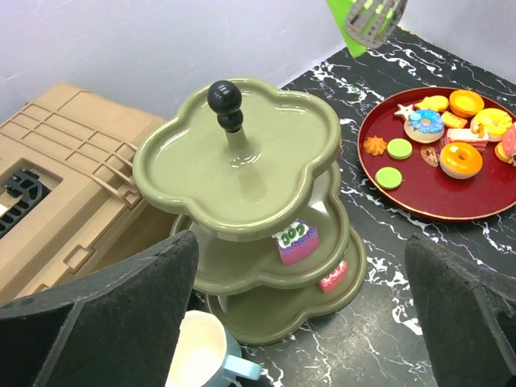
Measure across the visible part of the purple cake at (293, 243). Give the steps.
Physical span ≈ 4.7 cm
Edges: (280, 253), (315, 229)
Apparent span = √((315 − 280)² + (253 − 229)²) = 42 px
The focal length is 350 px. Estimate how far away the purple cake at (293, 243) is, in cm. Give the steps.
Depth = focal length × physical span / apparent span = 350 × 4.7 / 42 = 39.2 cm
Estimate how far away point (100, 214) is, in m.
0.390
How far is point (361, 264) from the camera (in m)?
0.514
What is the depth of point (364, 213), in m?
0.578
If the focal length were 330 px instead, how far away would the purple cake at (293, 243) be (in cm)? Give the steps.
Depth = focal length × physical span / apparent span = 330 × 4.7 / 42 = 36.9 cm
